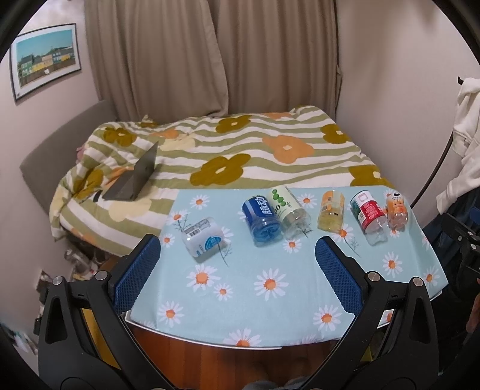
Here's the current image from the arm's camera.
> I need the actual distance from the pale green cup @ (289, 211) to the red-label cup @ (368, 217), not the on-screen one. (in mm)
193 millimetres.
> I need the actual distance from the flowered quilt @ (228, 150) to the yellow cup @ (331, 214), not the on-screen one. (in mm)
763 millimetres.
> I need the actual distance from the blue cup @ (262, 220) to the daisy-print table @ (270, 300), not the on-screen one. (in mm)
157 millimetres.
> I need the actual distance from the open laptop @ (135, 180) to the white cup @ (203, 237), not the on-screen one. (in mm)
574 millimetres.
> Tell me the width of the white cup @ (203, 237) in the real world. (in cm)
7.8 centimetres.
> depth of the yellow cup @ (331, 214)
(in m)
0.355 metres.
